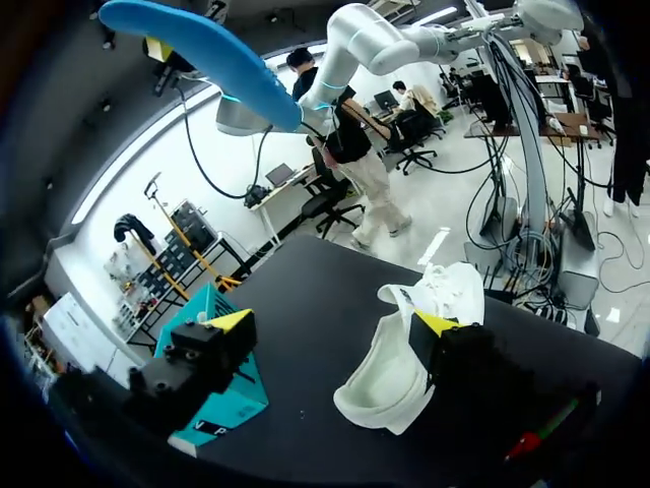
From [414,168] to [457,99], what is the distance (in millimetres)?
3693

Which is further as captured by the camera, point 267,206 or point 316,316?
point 267,206

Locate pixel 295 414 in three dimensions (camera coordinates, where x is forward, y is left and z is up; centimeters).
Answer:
(28.3, 6.2, -31.2)

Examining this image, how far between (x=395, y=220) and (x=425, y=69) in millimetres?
4971

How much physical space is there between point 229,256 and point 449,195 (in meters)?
3.059

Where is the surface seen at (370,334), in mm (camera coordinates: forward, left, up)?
(359, -74, -175)

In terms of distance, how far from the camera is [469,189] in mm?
1742

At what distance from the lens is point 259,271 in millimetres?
860

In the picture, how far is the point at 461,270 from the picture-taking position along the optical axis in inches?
11.27

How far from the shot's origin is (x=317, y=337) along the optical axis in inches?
16.59

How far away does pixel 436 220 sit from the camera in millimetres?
1716

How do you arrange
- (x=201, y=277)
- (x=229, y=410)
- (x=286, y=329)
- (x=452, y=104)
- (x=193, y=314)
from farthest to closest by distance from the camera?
(x=452, y=104), (x=201, y=277), (x=193, y=314), (x=286, y=329), (x=229, y=410)

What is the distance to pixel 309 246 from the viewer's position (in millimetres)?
792

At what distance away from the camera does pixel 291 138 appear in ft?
10.122

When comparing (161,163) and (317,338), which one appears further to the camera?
(161,163)

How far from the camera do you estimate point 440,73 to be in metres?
4.040

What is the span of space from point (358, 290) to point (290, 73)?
149.80 inches

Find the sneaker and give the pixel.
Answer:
[406,351]
